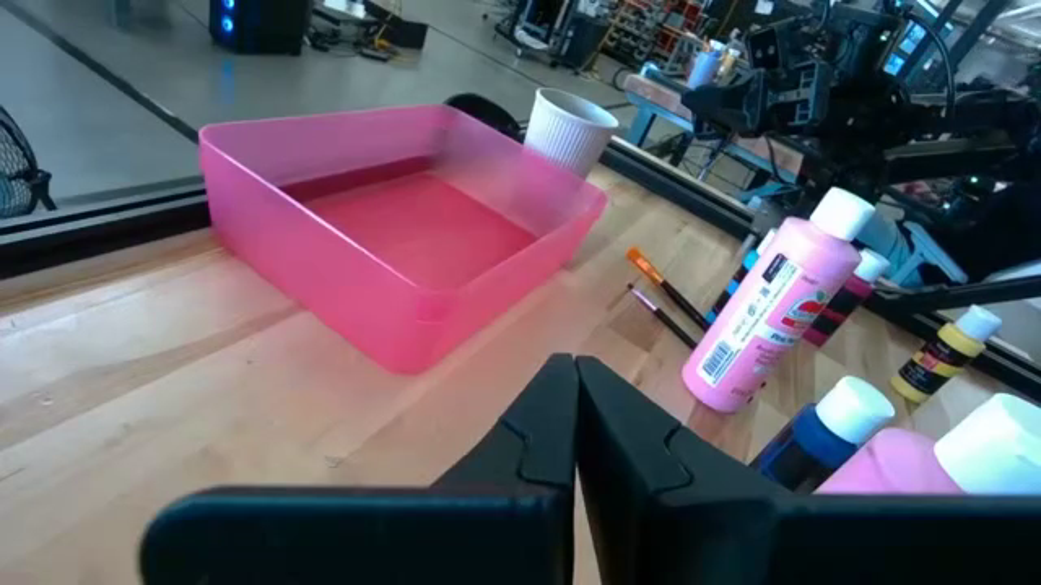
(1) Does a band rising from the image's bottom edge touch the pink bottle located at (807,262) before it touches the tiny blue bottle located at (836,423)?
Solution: no
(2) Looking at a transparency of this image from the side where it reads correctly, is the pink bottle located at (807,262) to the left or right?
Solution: right
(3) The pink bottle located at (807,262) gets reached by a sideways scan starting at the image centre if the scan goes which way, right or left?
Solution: right
